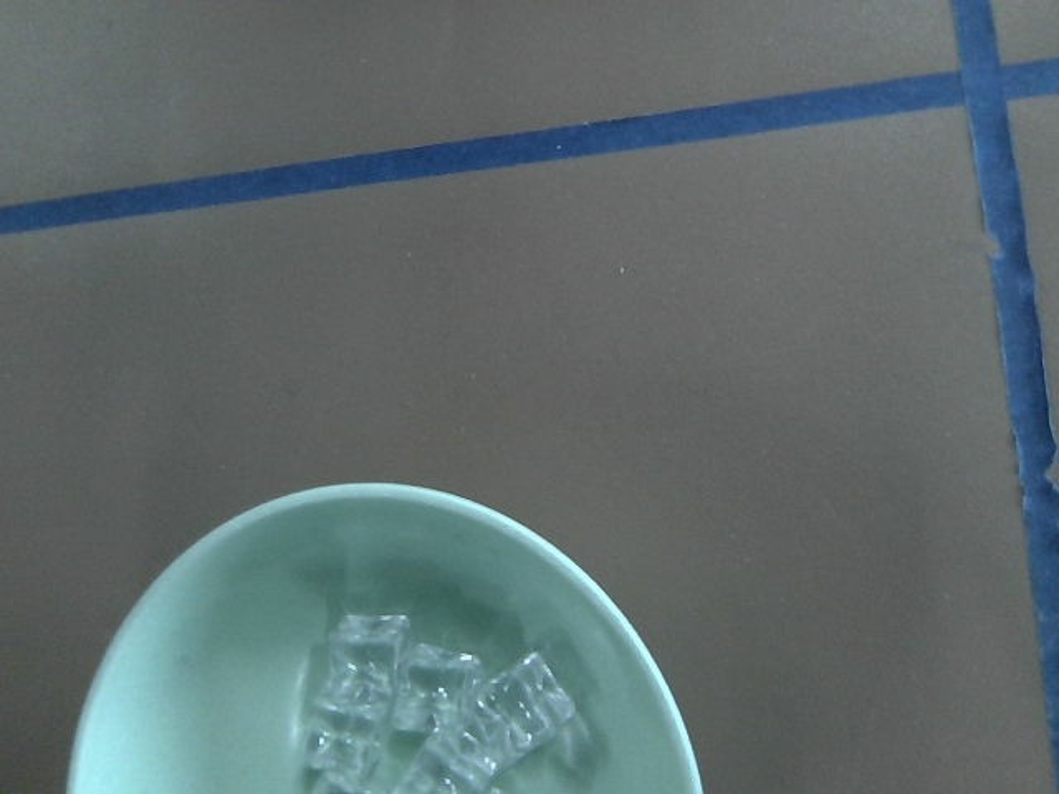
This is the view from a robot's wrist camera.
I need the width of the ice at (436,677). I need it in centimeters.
About 1.9cm.
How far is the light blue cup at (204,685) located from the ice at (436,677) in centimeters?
About 5.7cm.
